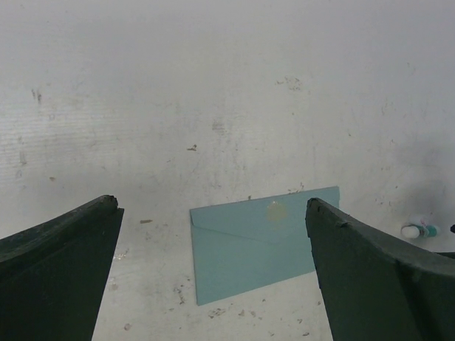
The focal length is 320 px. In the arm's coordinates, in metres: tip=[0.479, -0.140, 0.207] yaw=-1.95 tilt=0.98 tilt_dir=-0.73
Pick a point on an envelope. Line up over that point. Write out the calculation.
Envelope: at (250, 241)
Going straight down, the gripper lands at: (130, 185)
Offset right in the picture ~ 0.143 m
Offset up in the picture ~ -0.071 m
Picture right, in the arm's axes = (cos(yaw), sin(yaw)) = (cos(-1.95), sin(-1.95)) = (-0.370, -0.929)
Picture up, in the arm's axes = (-sin(yaw), cos(yaw)) = (0.929, -0.370)
Move = offset right * picture right + offset up * picture up = 0.143 * (-0.370, -0.929) + (-0.071) * (0.929, -0.370) = (-0.119, -0.107) m
Goal = tip + move = (0.479, -0.140) + (-0.119, -0.107) = (0.360, -0.247) m
Distance to move = sqrt((-0.119)**2 + (-0.107)**2) = 0.160 m
Lined up already (within 0.02 m)? 0.160 >= 0.02, so no
